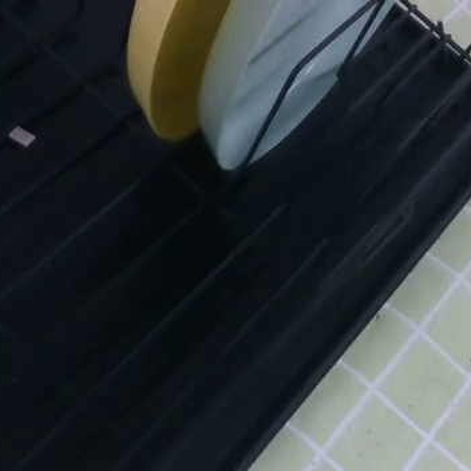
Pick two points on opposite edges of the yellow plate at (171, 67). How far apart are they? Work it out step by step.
True size ≈ 3.3 cm
Edge pixels: (127, 52), (202, 71)
Size in the image = √((202 - 127)² + (71 - 52)²) = 77 px
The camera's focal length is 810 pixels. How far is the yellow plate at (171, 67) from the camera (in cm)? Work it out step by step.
Distance = focal length × true size / size in the image = 810 × 3.3 / 77 = 34.7 cm
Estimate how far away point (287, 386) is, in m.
0.399
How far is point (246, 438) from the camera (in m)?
0.385
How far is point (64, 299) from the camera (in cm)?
37.9
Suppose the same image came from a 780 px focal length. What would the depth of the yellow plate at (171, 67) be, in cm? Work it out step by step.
Distance = focal length × true size / size in the image = 780 × 3.3 / 77 = 33.4 cm
